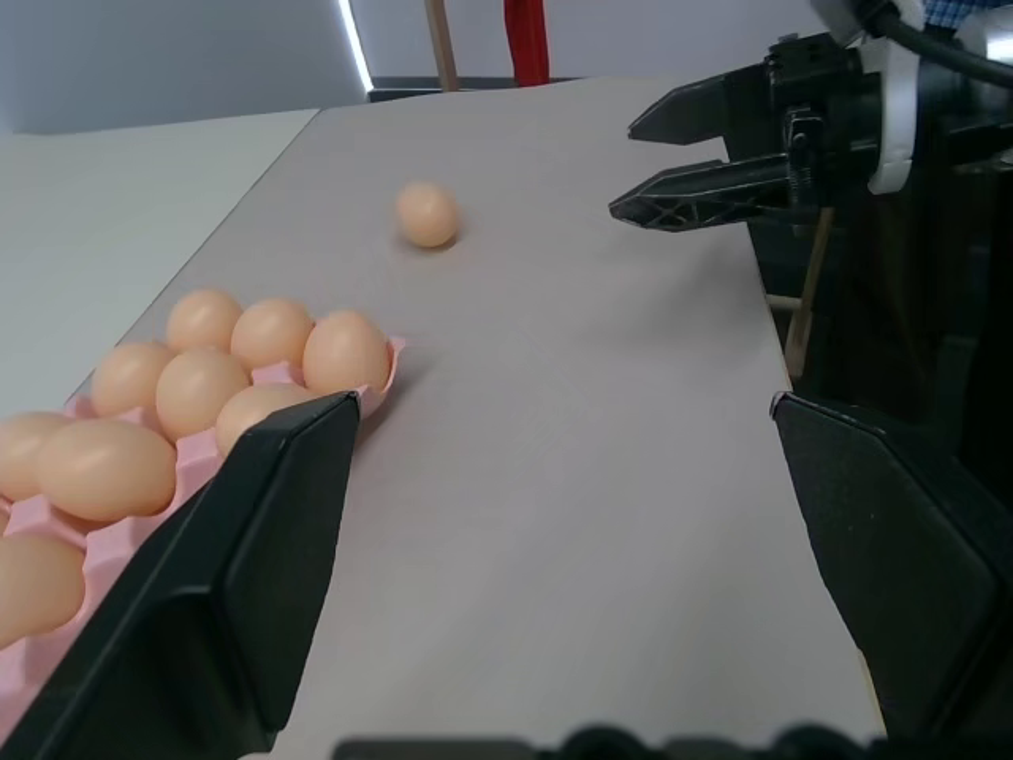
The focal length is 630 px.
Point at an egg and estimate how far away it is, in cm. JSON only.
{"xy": [106, 471], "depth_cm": 23.5}
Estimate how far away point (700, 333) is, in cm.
30.9
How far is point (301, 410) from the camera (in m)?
0.09
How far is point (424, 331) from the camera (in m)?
0.34
